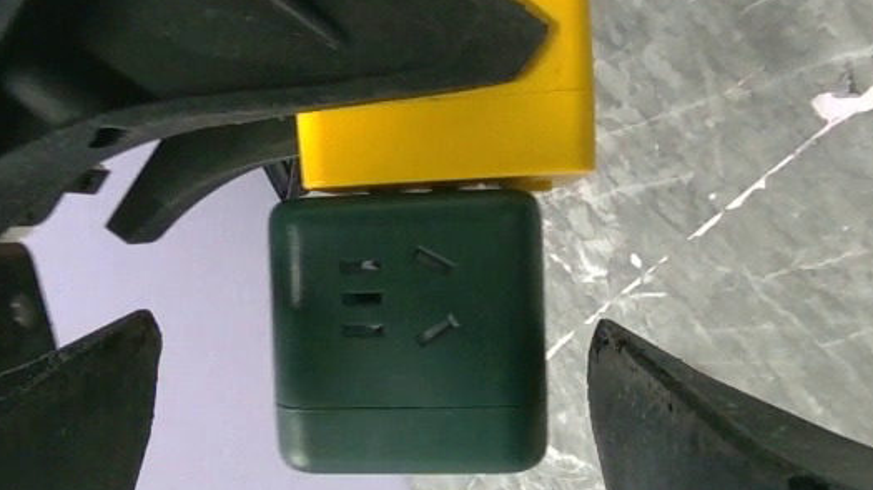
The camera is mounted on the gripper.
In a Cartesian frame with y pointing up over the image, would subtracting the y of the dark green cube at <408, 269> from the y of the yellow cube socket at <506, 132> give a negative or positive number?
Positive
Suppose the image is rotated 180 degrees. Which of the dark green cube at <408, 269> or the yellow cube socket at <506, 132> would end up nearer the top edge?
The dark green cube
